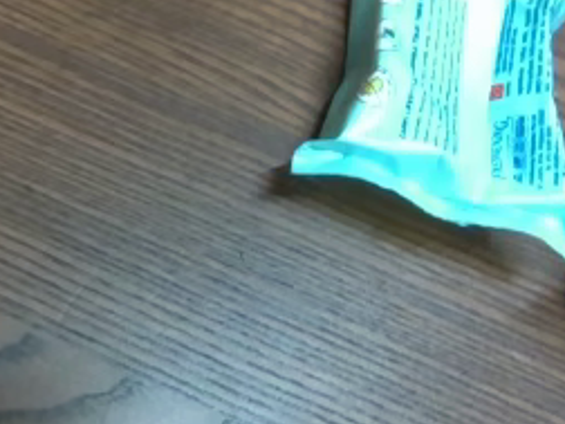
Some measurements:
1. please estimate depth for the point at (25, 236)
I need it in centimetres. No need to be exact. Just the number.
21
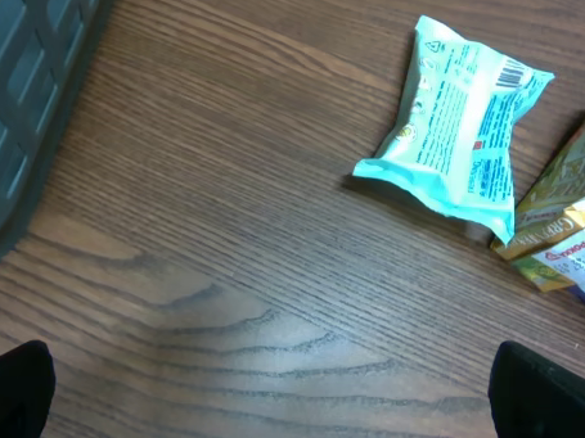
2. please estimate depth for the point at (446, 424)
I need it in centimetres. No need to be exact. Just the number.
20
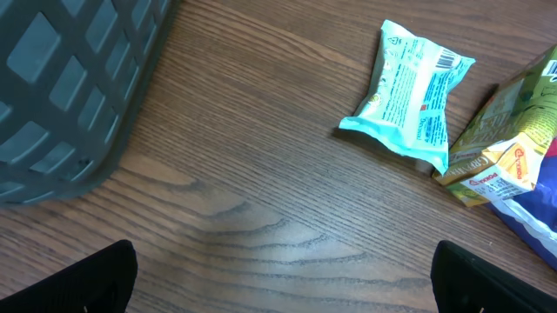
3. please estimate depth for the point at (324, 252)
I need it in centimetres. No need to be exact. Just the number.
20
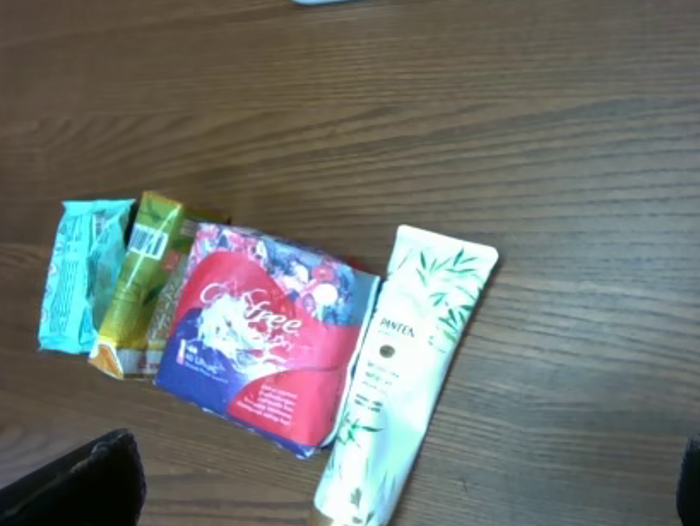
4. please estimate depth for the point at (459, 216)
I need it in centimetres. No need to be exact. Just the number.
37
